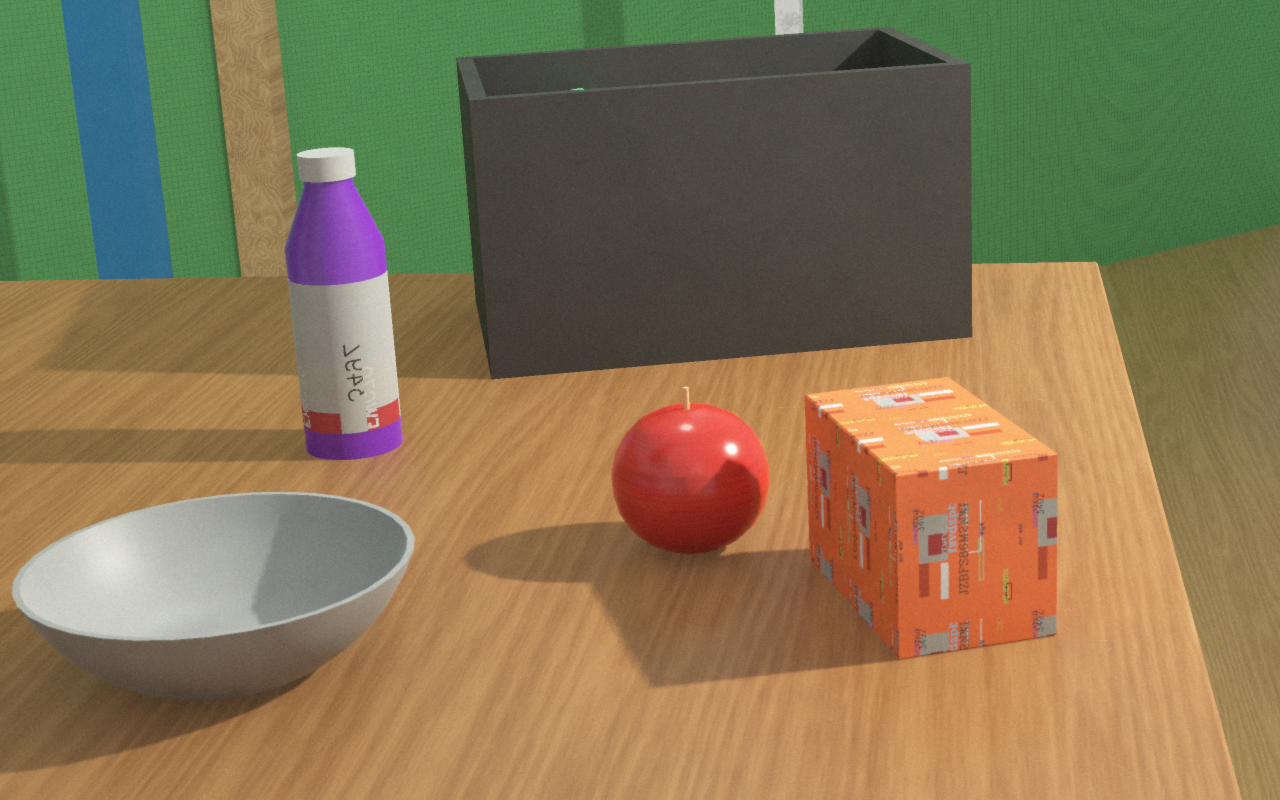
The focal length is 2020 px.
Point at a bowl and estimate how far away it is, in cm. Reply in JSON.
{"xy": [216, 590], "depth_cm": 89.4}
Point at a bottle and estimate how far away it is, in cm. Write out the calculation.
Pixel: (341, 314)
Edge pixels: (324, 148), (356, 458)
Apparent size = √((356 − 324)² + (458 − 148)²) = 312 px
Real size ≈ 16.8 cm
Depth = focal length × real size ÷ apparent size = 2020 × 16.8 ÷ 312 = 108.8 cm
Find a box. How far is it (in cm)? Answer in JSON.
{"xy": [932, 516], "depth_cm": 79.8}
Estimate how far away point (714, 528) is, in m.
0.908
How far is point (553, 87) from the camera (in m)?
1.372
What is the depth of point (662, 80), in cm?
138.0
